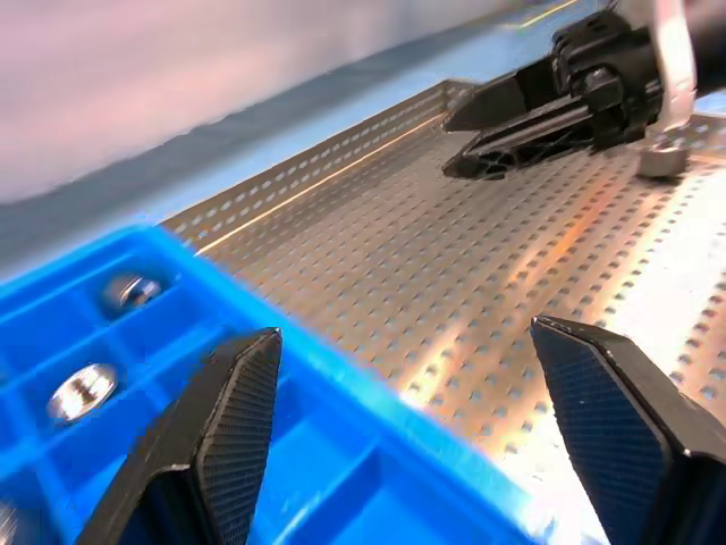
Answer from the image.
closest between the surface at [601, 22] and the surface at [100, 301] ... The surface at [601, 22]
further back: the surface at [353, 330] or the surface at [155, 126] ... The surface at [155, 126]
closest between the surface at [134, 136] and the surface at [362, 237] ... The surface at [362, 237]
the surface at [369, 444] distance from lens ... 21.4 cm
